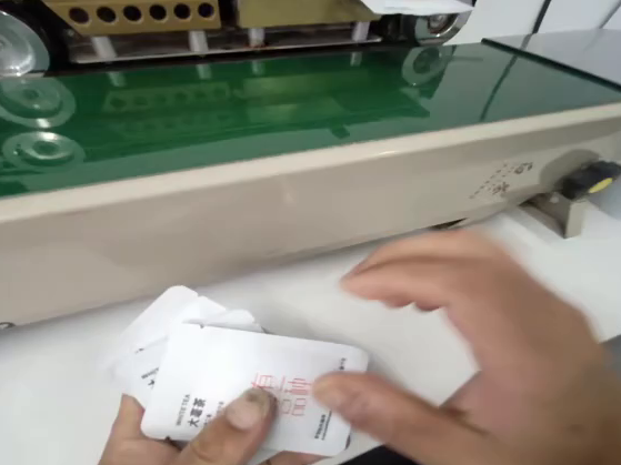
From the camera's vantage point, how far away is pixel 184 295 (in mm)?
152

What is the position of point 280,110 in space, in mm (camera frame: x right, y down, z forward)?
(-26, -133, 292)

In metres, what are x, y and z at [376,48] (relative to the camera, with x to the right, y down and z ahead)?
(0.051, -0.192, 0.287)

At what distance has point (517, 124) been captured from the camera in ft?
0.652

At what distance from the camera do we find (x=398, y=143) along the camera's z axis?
172 millimetres

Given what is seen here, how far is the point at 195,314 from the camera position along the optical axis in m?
0.154

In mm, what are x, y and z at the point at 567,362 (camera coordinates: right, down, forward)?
(69, 46, 99)

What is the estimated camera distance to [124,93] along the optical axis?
0.775ft

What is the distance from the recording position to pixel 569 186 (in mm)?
260

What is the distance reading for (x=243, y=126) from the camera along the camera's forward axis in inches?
11.39

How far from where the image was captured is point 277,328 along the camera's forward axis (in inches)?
9.43

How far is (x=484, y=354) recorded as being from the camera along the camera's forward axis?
10.4 cm
